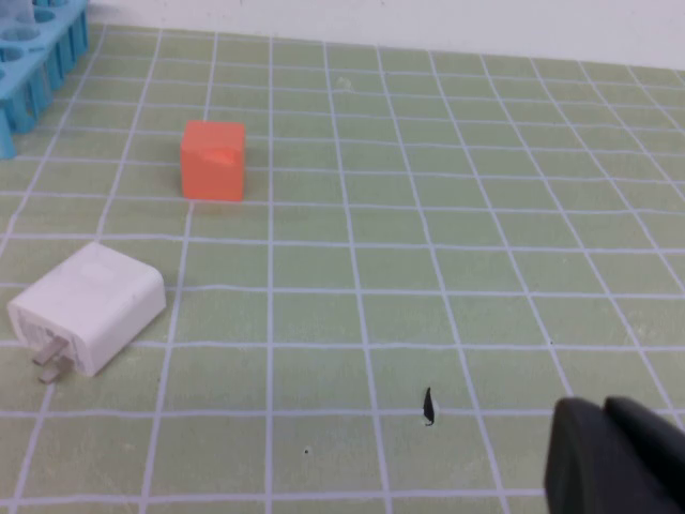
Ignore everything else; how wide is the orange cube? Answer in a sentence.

The real width of the orange cube is roughly 0.037 meters.

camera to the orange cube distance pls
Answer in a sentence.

Along the camera's viewing axis, the orange cube is 0.389 meters out.

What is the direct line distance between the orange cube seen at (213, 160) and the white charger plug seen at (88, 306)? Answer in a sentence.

The real-world distance between the orange cube and the white charger plug is approximately 0.133 meters.

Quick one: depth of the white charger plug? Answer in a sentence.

In camera coordinates, the white charger plug has a depth of 0.291 meters.

